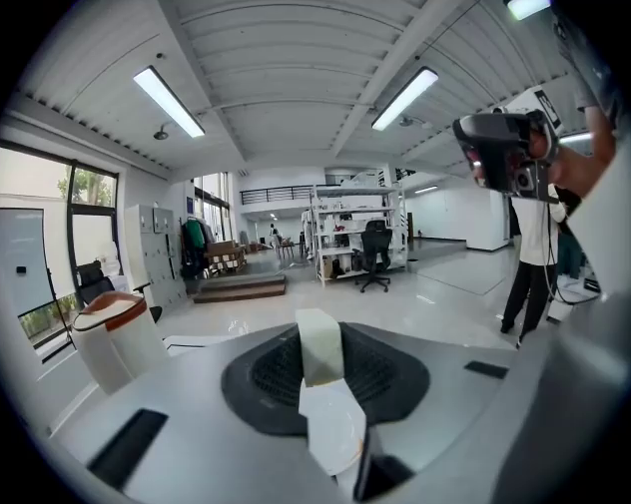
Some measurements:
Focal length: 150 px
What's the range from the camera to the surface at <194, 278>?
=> Maybe 3.05 m.
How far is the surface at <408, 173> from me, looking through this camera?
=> 5.16 m from the camera.
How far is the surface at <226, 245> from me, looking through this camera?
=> It's about 3.49 m away.
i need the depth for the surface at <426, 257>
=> The depth is 3.78 m.
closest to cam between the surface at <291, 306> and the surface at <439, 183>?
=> The surface at <291, 306>, by the look of it.
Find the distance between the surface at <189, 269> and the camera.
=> Roughly 2.69 m.
